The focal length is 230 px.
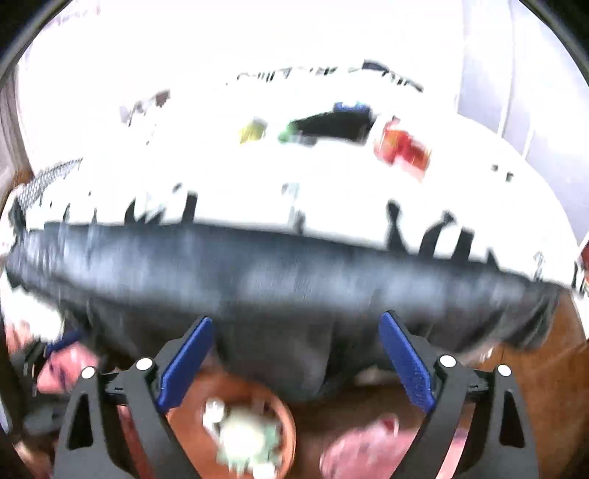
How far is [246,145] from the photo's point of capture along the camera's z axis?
0.901 ft

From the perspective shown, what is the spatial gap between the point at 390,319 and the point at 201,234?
14.8cm

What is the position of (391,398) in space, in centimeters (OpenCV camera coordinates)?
(25.5, 38.5, 48.5)

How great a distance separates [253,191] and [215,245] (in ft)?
0.188

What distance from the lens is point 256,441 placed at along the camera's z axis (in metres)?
0.322

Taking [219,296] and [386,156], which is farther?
[386,156]

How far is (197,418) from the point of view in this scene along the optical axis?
1.179 feet

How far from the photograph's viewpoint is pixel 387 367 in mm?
252

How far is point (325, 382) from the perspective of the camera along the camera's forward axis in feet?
0.790

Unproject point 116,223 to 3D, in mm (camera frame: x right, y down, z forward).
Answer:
(-208, -38, 199)

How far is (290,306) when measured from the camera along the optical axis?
161mm

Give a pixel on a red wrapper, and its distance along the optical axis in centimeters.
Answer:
(403, 147), 18.9 centimeters

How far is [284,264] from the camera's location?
0.157 meters

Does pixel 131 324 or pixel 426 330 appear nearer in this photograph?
pixel 426 330

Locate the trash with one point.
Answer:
(243, 442)

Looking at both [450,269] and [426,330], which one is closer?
[450,269]

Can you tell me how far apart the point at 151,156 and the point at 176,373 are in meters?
0.424

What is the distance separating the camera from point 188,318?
18.6 centimetres

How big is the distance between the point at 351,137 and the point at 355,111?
0.033 m
